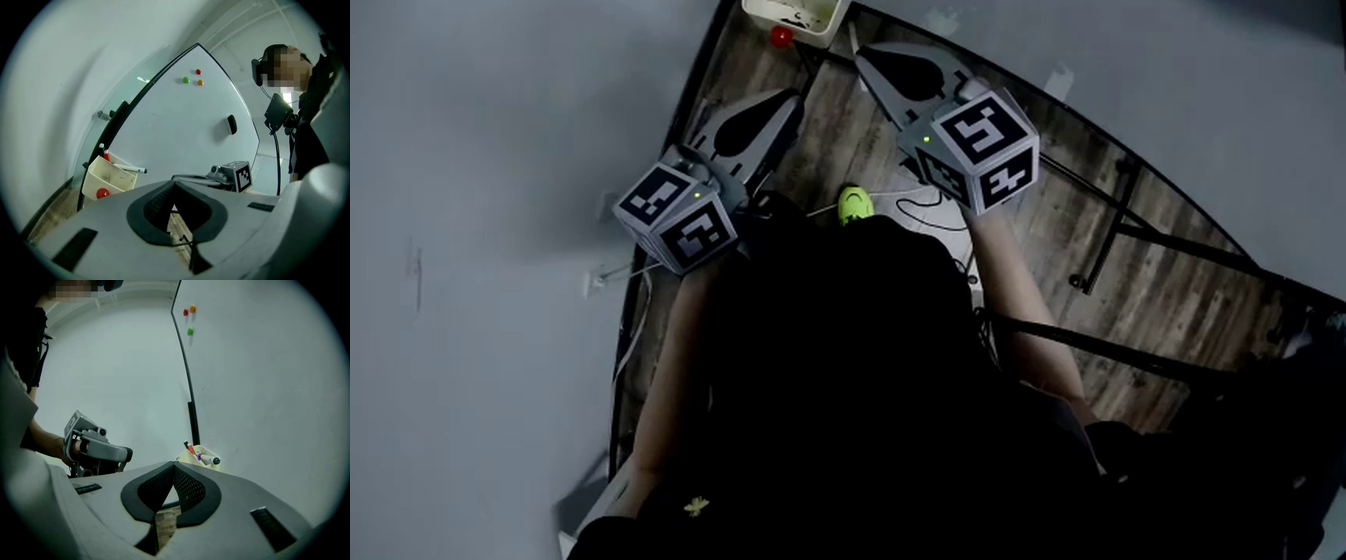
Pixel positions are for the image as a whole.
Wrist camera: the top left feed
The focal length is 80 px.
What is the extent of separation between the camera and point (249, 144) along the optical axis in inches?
22.62

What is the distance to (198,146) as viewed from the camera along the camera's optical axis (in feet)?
1.134

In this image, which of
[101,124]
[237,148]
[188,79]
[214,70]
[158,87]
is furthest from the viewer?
[101,124]

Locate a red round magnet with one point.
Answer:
(101, 193)

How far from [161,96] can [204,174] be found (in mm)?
388

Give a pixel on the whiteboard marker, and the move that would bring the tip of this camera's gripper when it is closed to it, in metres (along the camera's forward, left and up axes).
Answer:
(128, 170), offset (0.110, 0.144, -0.035)

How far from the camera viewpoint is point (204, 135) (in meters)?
0.353

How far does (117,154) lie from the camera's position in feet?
0.772

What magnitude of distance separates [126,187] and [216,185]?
233 millimetres

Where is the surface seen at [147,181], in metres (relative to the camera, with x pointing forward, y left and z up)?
(0.275, 0.100, -0.151)

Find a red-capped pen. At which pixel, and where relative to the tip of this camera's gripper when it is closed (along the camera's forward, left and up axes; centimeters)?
[107,156], offset (6.9, 18.6, 1.0)

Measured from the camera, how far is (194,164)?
347mm

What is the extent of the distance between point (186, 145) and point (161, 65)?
1537 mm

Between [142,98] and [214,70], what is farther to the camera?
[214,70]

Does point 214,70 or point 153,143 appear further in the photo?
point 214,70

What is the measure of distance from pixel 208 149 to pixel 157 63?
147.9 centimetres

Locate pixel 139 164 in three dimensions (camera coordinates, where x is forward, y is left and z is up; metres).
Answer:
(0.263, 0.119, -0.085)

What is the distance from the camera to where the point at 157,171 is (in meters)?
0.288

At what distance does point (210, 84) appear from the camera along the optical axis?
0.352 m

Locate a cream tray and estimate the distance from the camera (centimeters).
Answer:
(112, 179), 18.4 centimeters

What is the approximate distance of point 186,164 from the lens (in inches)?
13.06

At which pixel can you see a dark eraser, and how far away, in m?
(231, 124), 0.384 m
